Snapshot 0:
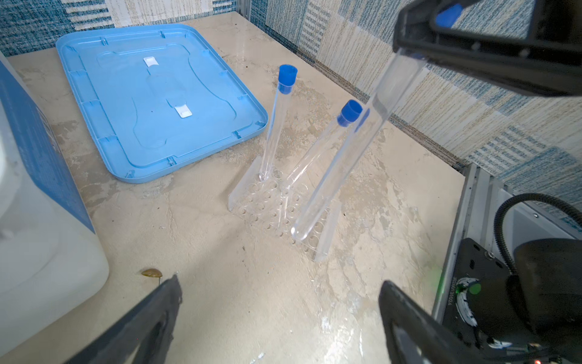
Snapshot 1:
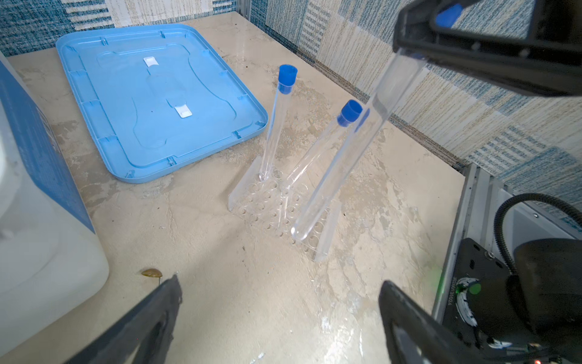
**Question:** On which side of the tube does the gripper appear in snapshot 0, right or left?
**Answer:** left

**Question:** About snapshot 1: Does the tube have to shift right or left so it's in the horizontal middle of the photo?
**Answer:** left

